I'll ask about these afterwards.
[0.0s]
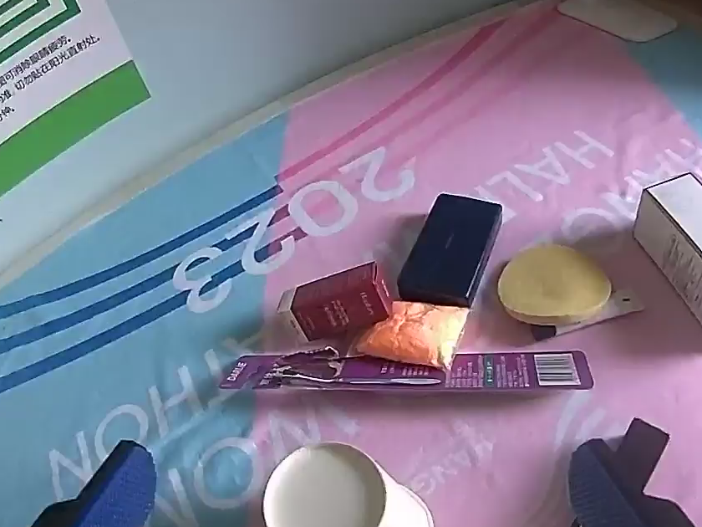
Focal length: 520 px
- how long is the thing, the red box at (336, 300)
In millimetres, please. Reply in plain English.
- 70 millimeters end to end.
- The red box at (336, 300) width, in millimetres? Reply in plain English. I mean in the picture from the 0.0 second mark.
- About 39 millimeters across.
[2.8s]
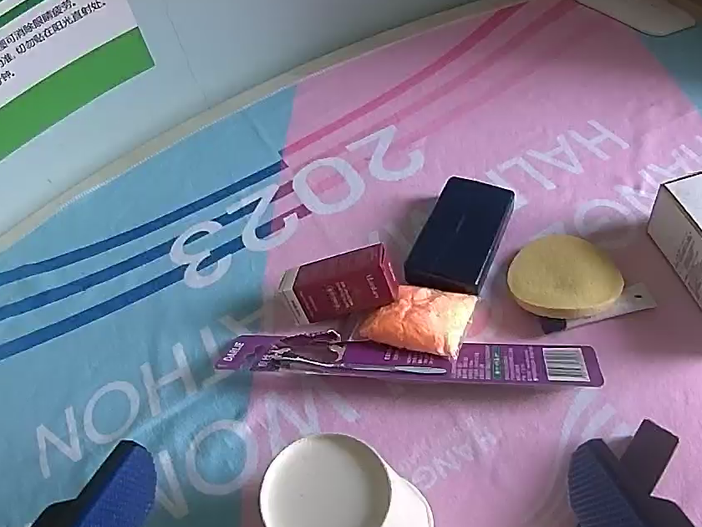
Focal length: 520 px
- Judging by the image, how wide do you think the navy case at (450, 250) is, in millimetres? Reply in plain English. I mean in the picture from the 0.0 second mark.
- Best guess: 52 millimeters.
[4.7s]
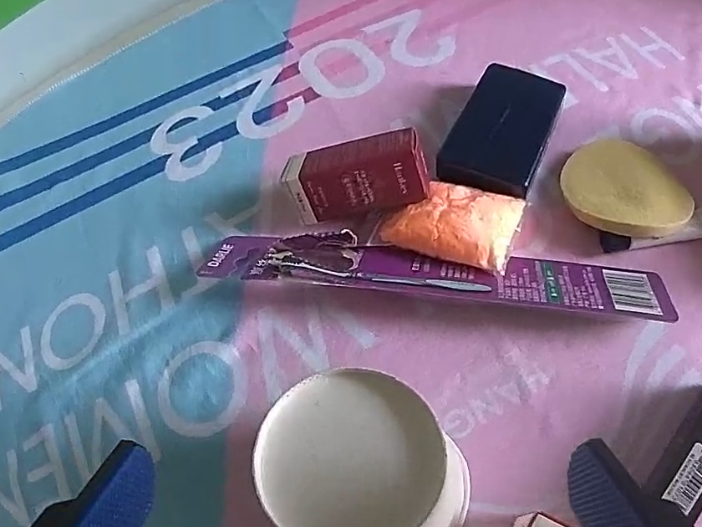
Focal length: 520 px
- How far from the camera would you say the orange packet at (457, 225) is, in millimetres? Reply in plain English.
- It's roughly 230 millimeters from the lens.
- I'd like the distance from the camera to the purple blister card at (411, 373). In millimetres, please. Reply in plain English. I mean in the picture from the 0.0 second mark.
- I'd estimate 305 millimeters.
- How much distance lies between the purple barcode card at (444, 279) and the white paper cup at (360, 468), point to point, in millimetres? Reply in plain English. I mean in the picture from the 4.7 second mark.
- About 119 millimeters apart.
